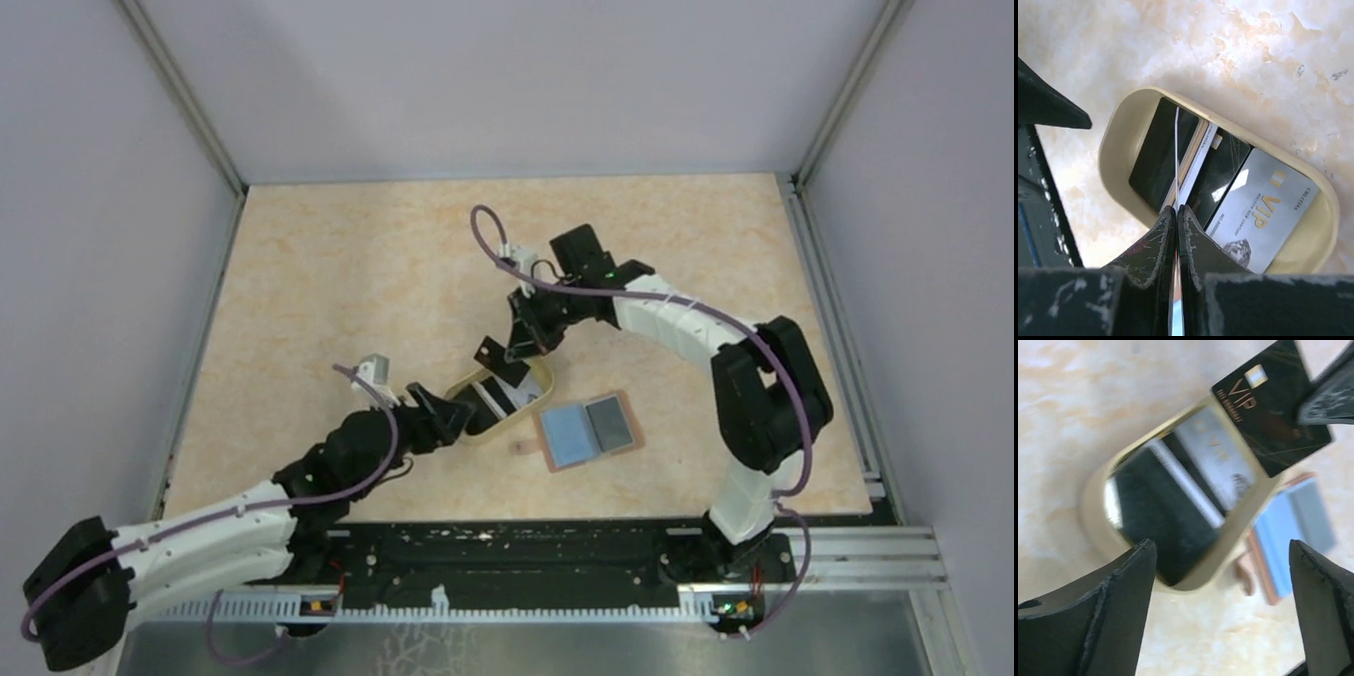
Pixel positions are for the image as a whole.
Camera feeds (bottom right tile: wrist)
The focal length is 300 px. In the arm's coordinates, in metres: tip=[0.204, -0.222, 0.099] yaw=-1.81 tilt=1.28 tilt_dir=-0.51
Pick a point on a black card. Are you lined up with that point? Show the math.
Black card: pixel (1273, 410)
Where the gripper would land if it went straight down: (1135, 563)
Offset right in the picture ≈ 0.040 m
Offset up in the picture ≈ 0.095 m
Picture right, in the arm's axes = (cos(yaw), sin(yaw)) = (cos(-1.81), sin(-1.81)) = (-0.237, -0.972)
Picture up, in the arm's axes = (-sin(yaw), cos(yaw)) = (0.972, -0.237)
Move = offset right * picture right + offset up * picture up = 0.040 * (-0.237, -0.972) + 0.095 * (0.972, -0.237) = (0.083, -0.061) m
Goal = tip + move = (0.204, -0.222) + (0.083, -0.061) = (0.287, -0.283) m
Distance to move = sqrt(0.083^2 + (-0.061)^2) = 0.103 m
Lined up (within 0.02 m)? 0.103 >= 0.02, so no
